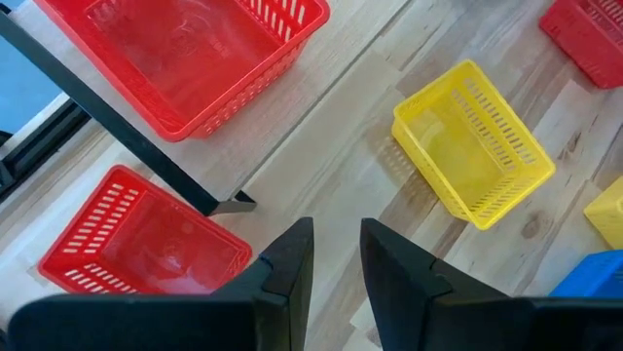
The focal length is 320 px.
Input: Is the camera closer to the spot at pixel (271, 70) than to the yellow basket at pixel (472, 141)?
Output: yes
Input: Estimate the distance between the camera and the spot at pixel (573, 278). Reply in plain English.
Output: Measured from the camera, the spot at pixel (573, 278) is 14.0in away.
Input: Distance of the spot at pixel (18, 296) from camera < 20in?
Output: yes
